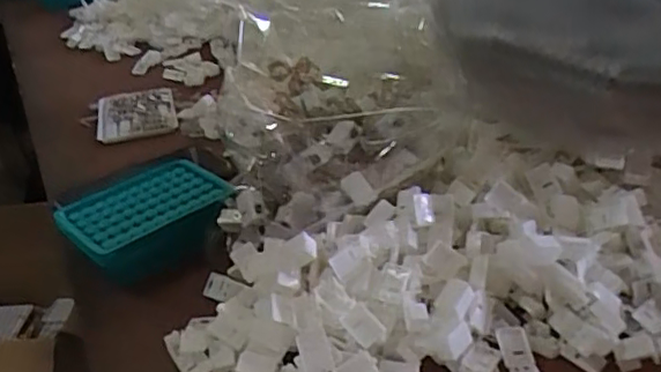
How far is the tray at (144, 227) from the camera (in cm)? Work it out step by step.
Opposite edges: (81, 251), (229, 183)
Physical span ≈ 14.4 cm
Span in the image = √((229 − 81)² + (251 − 183)²) = 163 px
Focal length ≈ 660 px
Distance from the camera = focal length × physical span ÷ span in the image = 660 × 14.4 ÷ 163 = 58.3 cm
